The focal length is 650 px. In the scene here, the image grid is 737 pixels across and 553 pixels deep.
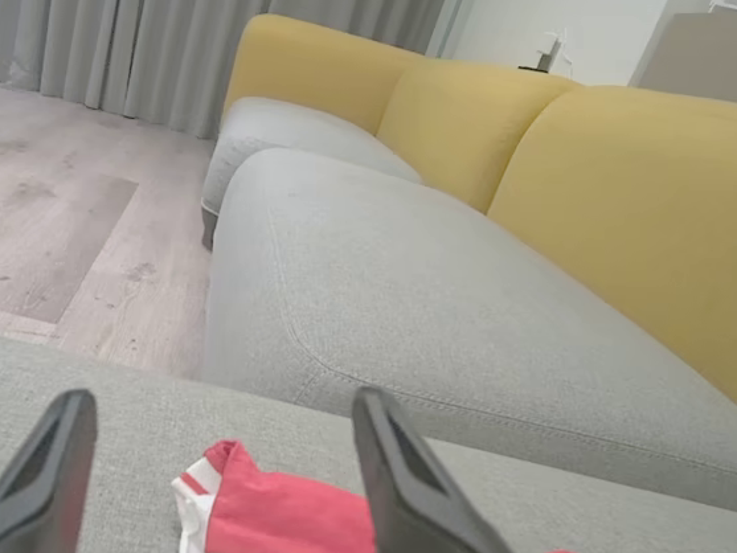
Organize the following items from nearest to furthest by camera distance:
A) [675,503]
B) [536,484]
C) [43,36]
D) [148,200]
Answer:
[536,484], [675,503], [148,200], [43,36]

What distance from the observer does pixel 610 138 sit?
4.367 ft

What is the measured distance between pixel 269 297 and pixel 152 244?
109.5 cm

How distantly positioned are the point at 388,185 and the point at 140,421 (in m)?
1.078

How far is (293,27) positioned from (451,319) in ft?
8.182

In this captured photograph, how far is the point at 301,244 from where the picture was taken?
809 millimetres

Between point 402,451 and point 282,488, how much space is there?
14.9cm

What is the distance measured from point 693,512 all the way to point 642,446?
0.568 feet

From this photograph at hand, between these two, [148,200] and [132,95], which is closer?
[148,200]

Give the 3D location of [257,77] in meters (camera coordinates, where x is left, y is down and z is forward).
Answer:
(0.484, -0.854, 2.873)

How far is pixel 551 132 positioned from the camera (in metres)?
1.532

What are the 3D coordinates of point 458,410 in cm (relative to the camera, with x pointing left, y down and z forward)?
(-7.3, 11.1, 55.4)

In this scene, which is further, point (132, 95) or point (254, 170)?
point (132, 95)

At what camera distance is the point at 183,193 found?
226.3 cm

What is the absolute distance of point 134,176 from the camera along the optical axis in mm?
2263

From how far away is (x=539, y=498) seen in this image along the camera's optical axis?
0.368 m

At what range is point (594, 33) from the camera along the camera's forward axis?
2.129 metres

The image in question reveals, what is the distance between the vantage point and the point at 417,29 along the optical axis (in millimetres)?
3663

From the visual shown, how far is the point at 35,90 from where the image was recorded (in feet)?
10.693

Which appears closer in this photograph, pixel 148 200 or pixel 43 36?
pixel 148 200

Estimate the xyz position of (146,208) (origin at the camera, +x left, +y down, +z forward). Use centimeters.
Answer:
(68.3, -21.9, 196.1)

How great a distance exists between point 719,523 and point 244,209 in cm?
83.0

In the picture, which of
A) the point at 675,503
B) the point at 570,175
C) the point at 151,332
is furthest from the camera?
the point at 570,175
